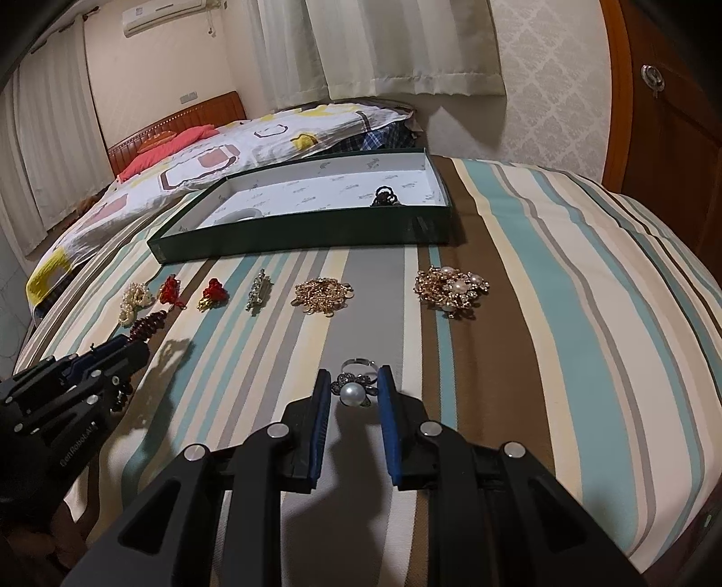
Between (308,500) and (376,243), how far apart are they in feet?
0.632

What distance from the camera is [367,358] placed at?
0.149 meters

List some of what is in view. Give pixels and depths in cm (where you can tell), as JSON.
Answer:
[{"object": "pearl ring", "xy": [352, 392]}, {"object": "bed", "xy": [563, 253], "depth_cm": 18.8}]

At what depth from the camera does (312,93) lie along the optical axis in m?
1.076

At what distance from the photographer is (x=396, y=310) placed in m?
0.172

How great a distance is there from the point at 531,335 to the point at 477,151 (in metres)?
0.894

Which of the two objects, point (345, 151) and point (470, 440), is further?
point (345, 151)

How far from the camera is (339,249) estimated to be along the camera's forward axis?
23.1 centimetres

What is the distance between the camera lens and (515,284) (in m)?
0.169

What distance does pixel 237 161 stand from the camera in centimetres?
67.0

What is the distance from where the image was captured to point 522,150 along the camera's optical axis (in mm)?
624

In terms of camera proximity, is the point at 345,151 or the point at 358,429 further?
the point at 345,151

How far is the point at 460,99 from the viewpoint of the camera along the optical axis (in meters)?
0.667

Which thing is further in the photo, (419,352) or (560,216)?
(560,216)

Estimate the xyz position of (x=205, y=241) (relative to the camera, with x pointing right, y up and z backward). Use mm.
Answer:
(-147, 68, -245)

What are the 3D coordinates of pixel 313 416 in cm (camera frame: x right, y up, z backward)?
(-1.2, -3.3, -8.2)

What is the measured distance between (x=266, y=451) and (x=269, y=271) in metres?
0.182

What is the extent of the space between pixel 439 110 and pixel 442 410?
3.375ft
